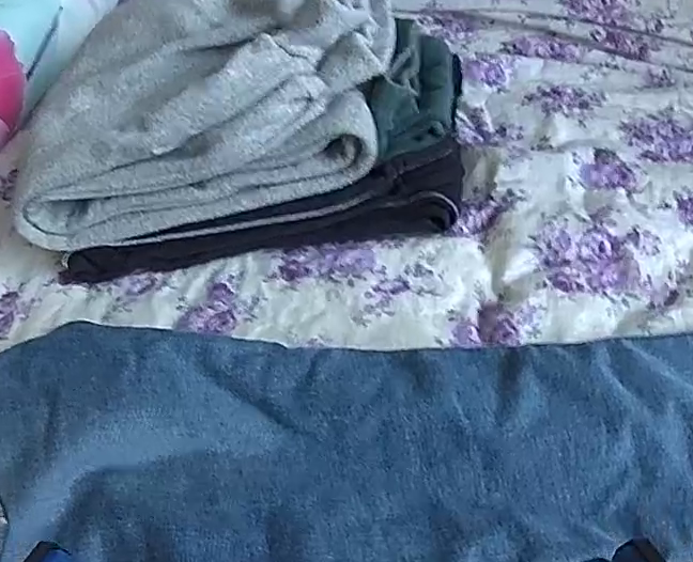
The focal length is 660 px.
The distance from the camera to the point at (494, 375) is three hundred two millimetres.
The camera sees the point at (554, 78) at a depth of five hundred sixteen millimetres.
Of the point at (111, 306) and the point at (18, 118), the camera is closer to the point at (111, 306).
